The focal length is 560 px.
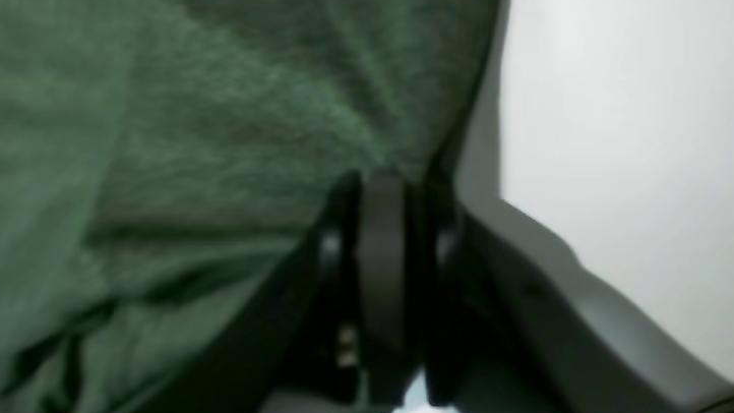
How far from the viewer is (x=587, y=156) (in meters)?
0.117

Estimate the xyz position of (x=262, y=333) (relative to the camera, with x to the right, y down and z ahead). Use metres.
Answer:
(-0.014, 0.017, 0.076)

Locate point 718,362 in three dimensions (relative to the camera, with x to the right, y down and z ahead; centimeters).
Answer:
(7.0, 3.1, 10.2)

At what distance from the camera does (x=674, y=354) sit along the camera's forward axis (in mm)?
107

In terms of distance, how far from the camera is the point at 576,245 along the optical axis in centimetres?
11.9

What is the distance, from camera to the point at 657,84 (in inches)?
4.27

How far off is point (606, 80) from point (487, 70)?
0.086ft

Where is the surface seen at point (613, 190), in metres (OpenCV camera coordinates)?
(0.053, -0.003, 0.114)

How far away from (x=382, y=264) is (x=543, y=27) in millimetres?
69

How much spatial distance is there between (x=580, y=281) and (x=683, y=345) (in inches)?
0.96

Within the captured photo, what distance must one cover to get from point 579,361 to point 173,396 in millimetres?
48

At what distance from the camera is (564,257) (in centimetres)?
12.0

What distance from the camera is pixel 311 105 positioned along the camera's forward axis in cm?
14.1

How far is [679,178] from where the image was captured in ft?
0.348

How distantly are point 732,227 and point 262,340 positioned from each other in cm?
8.9

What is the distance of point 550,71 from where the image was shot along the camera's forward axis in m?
0.121

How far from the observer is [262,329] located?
7.7 centimetres
